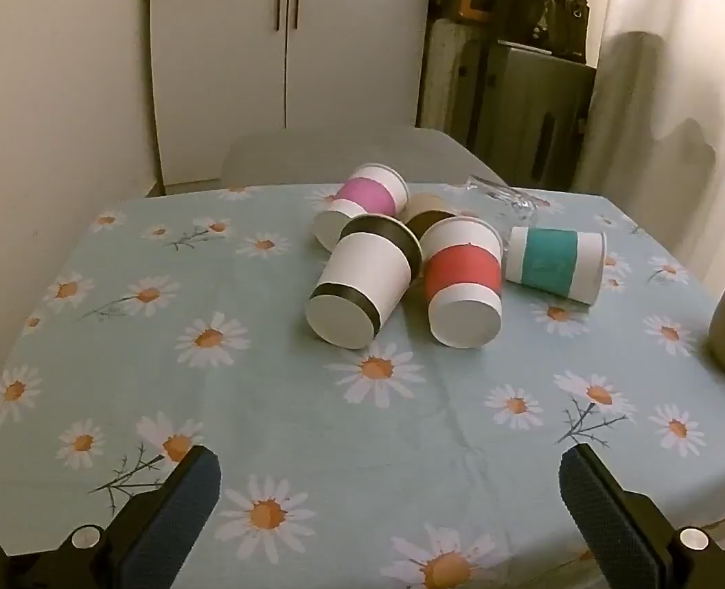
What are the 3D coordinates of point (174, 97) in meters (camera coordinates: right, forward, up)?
(-0.709, 1.359, 0.748)

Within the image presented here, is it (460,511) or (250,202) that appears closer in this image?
(460,511)

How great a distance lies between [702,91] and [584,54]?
0.441 metres

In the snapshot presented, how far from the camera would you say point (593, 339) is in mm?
339

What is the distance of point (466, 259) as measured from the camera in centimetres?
31.7

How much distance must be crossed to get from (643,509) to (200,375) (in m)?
0.286

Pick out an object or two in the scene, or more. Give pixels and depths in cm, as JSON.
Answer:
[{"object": "black cup", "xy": [360, 283], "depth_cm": 29.7}, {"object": "red cup", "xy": [463, 291], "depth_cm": 29.8}, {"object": "table", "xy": [47, 367], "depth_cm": 28.3}]

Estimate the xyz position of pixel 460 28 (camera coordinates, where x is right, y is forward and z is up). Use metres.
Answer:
(0.306, 1.199, 0.903)

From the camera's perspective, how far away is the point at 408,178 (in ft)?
2.372

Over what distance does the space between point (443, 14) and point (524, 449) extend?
4.957 ft

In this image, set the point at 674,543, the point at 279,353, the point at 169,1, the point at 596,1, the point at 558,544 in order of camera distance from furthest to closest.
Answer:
the point at 169,1 → the point at 596,1 → the point at 279,353 → the point at 558,544 → the point at 674,543

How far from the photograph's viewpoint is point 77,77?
2.682 ft

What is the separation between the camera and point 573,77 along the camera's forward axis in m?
1.022

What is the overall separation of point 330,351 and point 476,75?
1151 mm

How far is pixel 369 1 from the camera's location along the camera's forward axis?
1267mm

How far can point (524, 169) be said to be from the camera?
1192 millimetres

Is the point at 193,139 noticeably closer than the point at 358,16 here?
No

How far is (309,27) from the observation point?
1301 mm
